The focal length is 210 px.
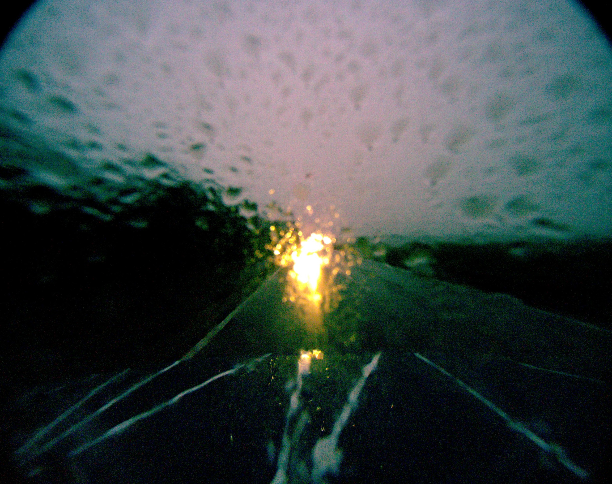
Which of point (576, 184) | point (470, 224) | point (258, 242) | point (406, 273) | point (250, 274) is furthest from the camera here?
point (258, 242)

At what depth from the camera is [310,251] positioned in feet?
91.4

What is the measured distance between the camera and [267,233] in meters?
39.9

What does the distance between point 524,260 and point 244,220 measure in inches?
1304

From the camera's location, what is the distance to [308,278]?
972cm

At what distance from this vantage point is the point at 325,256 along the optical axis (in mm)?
23786

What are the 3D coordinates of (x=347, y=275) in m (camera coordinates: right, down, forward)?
(1.93, 1.51, 10.41)

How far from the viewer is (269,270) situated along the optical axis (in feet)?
44.8

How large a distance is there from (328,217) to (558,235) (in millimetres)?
2031

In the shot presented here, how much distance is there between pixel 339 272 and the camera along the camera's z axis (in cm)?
1153

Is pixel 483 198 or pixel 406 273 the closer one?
pixel 483 198

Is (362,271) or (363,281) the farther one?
(362,271)

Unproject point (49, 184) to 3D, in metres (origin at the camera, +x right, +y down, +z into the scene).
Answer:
(-10.12, -2.34, 8.45)

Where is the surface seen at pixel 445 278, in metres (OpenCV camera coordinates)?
(6.23, 1.56, 9.68)

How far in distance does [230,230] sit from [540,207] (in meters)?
21.5

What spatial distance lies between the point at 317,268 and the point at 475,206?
11.6 m

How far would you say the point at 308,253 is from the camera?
28.0 meters

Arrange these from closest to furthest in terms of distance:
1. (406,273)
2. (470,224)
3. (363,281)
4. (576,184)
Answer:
(576,184) < (470,224) < (363,281) < (406,273)

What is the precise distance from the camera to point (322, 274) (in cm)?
1087

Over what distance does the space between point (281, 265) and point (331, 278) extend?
7.81 meters

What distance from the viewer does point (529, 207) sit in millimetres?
1769

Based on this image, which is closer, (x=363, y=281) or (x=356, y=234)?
(x=356, y=234)

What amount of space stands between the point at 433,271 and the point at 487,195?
10.8 metres
